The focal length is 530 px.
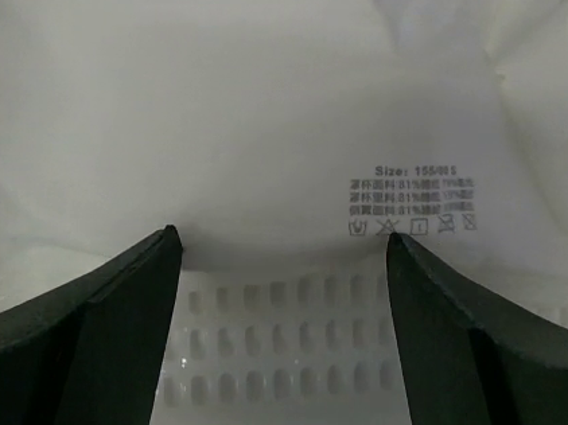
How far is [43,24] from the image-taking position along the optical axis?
0.14 meters

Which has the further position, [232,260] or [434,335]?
[232,260]

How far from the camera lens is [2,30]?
145 millimetres

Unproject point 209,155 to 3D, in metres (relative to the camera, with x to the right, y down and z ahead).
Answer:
(-0.020, -0.016, 0.145)

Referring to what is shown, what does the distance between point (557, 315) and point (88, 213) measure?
0.14 metres

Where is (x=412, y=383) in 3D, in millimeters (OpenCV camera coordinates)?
(29, 39, 121)

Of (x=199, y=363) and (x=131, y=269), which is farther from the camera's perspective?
(x=199, y=363)

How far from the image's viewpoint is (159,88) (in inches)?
5.68

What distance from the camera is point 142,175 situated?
5.86 inches

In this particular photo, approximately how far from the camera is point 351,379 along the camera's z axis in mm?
163

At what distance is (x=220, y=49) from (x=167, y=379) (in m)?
0.10

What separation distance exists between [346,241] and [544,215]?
2.47 inches

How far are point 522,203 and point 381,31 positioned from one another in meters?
0.07

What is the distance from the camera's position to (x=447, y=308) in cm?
9.2

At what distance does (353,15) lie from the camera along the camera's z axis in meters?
0.14

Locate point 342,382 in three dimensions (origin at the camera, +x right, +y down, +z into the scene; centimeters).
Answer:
(1.8, 5.2, 16.3)

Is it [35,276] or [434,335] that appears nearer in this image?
[434,335]

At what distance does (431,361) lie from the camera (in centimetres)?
10.2

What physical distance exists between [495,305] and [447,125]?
2.56 inches

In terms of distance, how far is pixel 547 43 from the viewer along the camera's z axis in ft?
0.52

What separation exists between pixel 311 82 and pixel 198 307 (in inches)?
2.85
